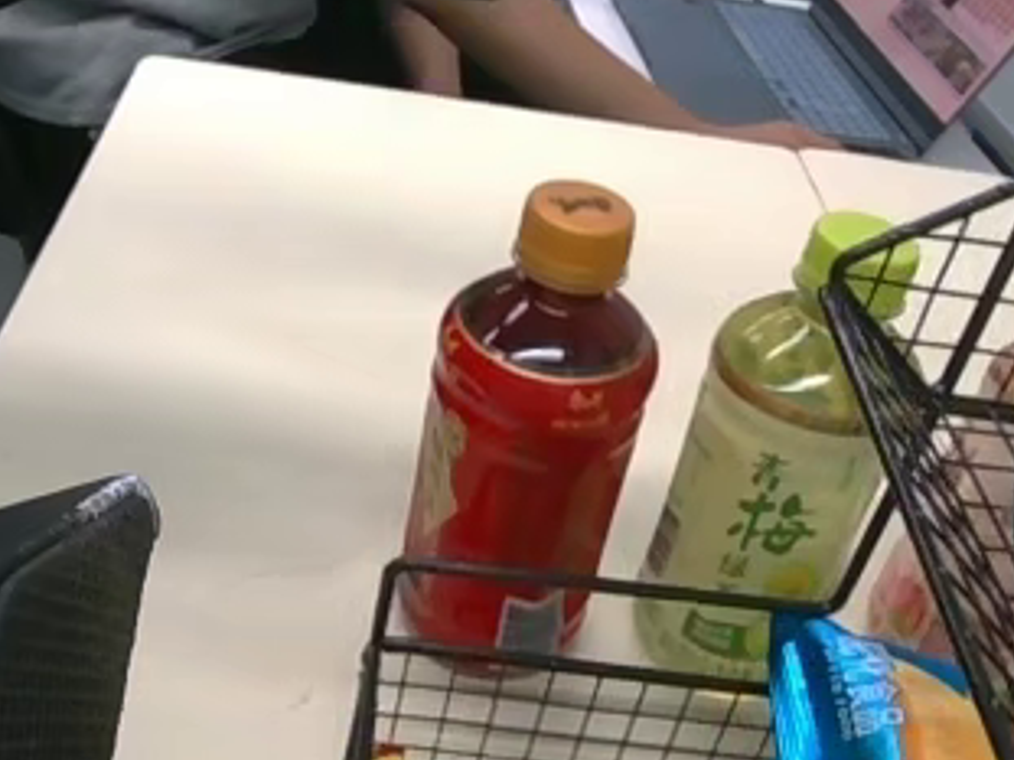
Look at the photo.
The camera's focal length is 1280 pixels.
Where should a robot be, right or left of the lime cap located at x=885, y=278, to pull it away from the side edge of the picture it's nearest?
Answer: left
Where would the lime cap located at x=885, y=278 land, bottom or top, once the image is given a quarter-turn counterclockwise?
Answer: top
